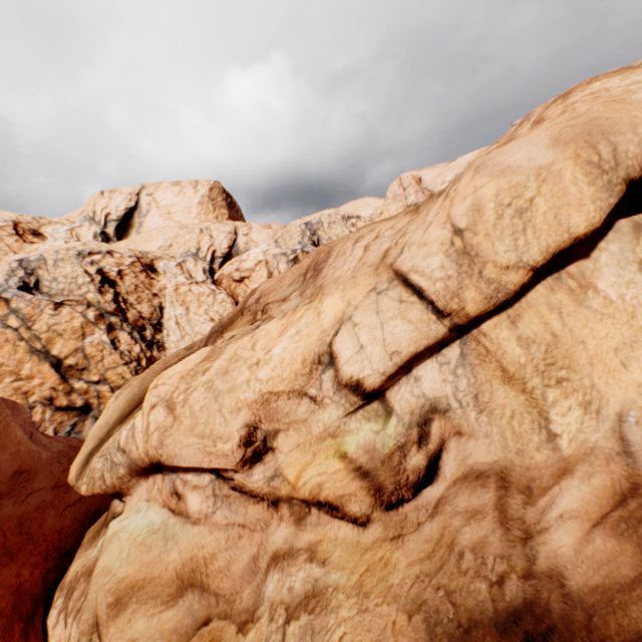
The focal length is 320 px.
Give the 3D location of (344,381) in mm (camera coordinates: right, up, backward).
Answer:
(476, -1225, -6480)

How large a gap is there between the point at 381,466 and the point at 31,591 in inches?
439

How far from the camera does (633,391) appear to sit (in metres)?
5.45

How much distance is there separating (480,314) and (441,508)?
12.8 feet

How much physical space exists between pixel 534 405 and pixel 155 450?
7.31 metres

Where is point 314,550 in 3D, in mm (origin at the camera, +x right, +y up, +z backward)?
(-135, -4731, -6625)

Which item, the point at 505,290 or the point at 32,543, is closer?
the point at 505,290

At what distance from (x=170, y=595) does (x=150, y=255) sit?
36960 mm

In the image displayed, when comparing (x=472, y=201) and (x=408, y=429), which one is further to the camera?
(x=472, y=201)

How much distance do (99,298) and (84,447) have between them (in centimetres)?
2394

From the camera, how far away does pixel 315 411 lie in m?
6.53

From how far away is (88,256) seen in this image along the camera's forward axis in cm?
3011

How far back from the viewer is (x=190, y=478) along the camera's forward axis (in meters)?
6.96

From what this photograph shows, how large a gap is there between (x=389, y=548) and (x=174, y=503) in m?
4.85

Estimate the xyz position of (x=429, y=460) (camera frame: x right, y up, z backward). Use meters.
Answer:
(2.14, -2.75, -6.30)

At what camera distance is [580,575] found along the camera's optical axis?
5.10m

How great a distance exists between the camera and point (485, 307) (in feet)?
20.6

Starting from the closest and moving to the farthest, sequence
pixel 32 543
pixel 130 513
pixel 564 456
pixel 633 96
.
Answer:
pixel 564 456 < pixel 633 96 < pixel 130 513 < pixel 32 543

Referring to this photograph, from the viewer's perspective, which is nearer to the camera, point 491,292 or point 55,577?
point 491,292

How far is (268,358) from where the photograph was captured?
21.2ft

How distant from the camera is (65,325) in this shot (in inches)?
1064

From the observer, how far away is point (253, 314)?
1025 centimetres

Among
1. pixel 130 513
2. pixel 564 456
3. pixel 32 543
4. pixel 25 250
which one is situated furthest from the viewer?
pixel 25 250
